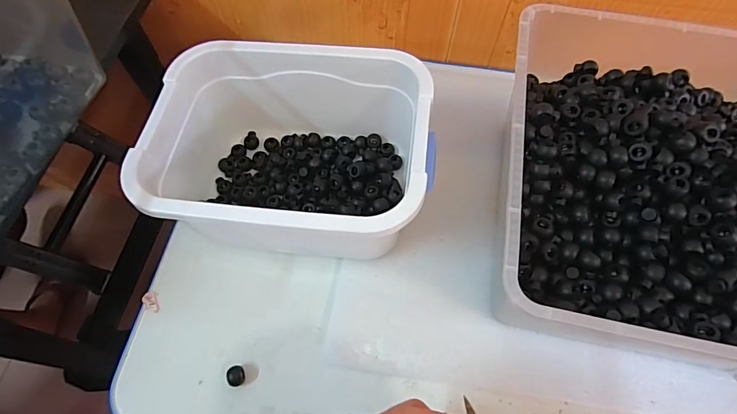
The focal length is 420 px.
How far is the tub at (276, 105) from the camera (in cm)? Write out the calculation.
Opposite edges: (127, 151), (427, 151)
Physical span: about 29.3 cm
Span in the image = 427 - 127 = 300 px
Distance from the camera = focal length * physical span / span in the image = 420 * 29.3 / 300 = 41.0 cm
